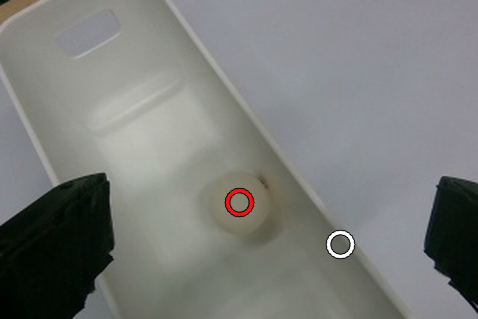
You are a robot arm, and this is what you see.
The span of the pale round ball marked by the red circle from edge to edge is 45 mm.
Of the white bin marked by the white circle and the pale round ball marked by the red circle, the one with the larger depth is the pale round ball.
